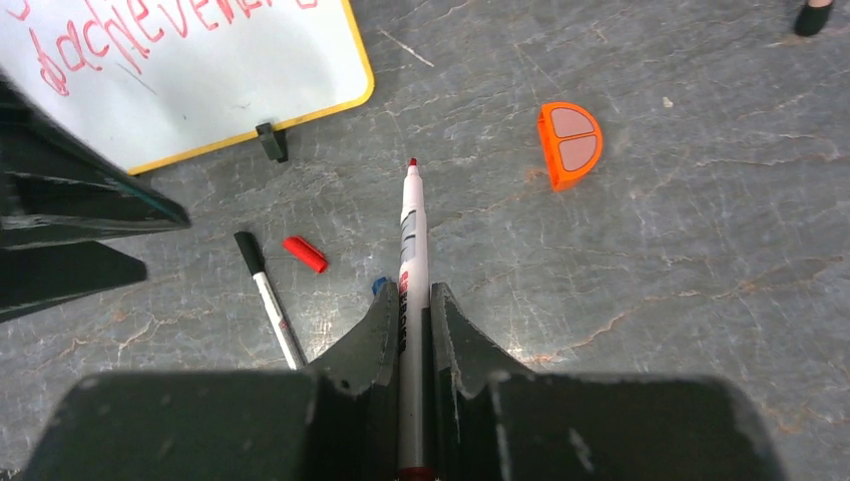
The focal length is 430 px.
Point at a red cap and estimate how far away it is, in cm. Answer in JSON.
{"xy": [296, 245], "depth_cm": 36.6}
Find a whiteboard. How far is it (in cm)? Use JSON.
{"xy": [157, 75], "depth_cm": 34.0}
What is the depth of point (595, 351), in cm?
32.9
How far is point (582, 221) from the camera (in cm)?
34.7
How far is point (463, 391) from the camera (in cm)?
6.0
